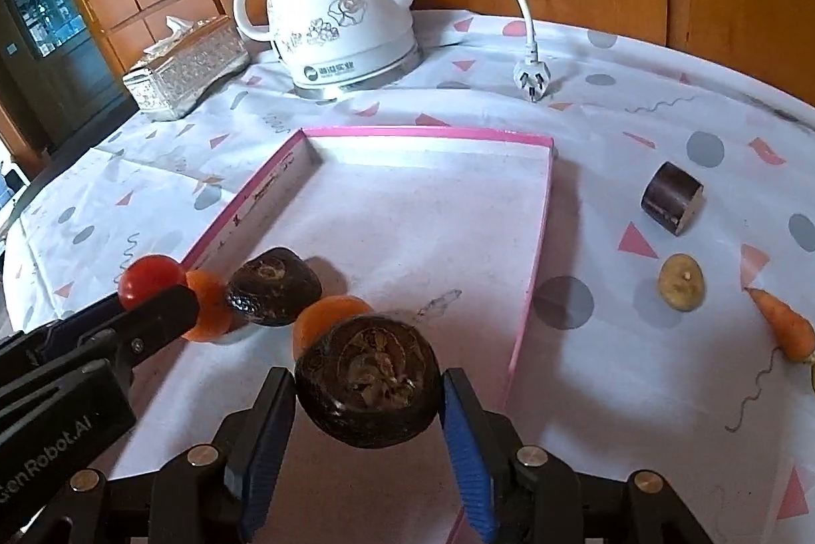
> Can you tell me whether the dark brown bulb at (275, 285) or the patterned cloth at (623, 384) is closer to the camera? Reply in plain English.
The patterned cloth is closest.
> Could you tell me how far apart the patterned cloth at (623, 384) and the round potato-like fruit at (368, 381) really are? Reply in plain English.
Around 4.7 in.
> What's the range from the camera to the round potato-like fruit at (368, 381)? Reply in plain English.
Looks like 4.3 in.
